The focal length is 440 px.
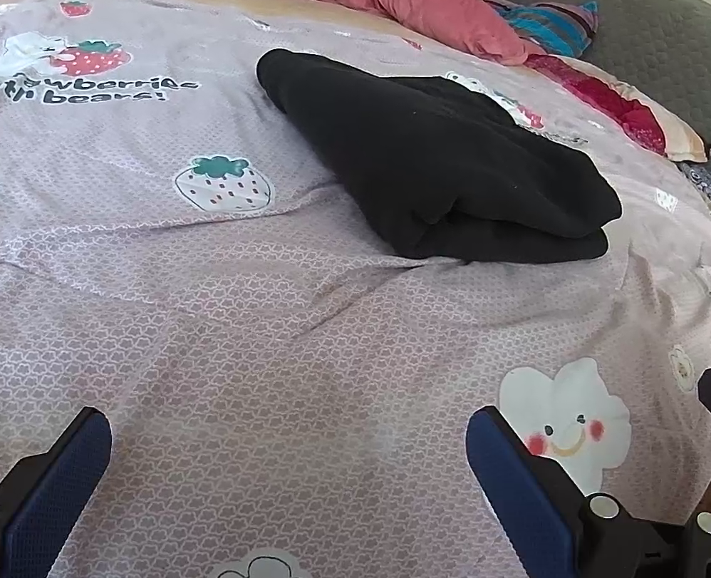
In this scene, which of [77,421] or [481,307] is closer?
[77,421]

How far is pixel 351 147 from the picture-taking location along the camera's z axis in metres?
0.246

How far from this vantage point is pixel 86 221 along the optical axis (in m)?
0.182

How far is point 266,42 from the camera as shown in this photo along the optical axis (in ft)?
1.578

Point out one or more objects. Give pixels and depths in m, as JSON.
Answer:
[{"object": "bed", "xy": [144, 302], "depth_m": 0.153}, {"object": "black garment", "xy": [436, 167], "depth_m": 0.210}]

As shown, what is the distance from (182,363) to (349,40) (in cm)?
63.8

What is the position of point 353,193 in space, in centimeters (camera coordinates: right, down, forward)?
(-0.1, -5.4, 24.4)

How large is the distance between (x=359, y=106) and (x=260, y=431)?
203 millimetres

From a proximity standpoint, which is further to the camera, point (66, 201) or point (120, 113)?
point (120, 113)

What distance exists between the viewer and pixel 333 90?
0.908ft

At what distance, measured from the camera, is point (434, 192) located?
0.208 m

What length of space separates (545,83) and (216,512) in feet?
3.704

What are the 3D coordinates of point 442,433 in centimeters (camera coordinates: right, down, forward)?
(3.4, 5.4, 15.7)

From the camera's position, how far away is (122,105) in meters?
0.285

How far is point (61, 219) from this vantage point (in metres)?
0.177

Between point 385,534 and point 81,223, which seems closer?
point 385,534

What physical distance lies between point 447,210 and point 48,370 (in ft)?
0.608

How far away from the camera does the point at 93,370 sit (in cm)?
12.6
